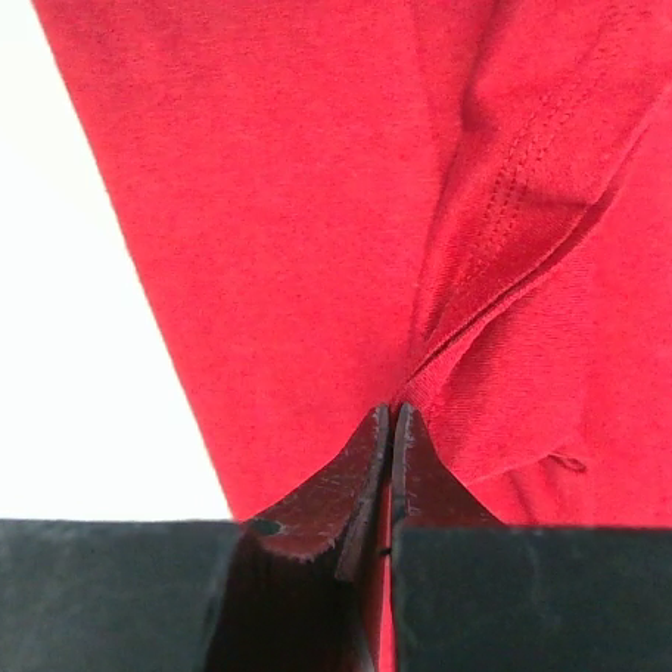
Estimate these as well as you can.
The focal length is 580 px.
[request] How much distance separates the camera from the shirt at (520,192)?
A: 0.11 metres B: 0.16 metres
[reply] B
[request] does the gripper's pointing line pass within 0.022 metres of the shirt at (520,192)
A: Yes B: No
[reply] B
